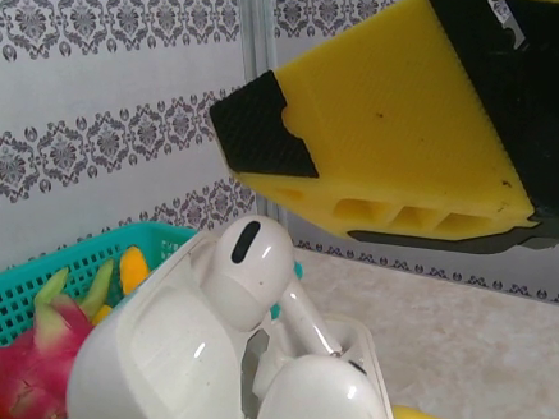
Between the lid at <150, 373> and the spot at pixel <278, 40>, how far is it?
Roughly 76.7 cm

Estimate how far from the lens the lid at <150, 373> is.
Roughly 6.3 cm

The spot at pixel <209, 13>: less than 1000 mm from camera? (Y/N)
Y

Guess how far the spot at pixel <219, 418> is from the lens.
Roughly 6.6 cm

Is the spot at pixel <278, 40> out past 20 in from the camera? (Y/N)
Y

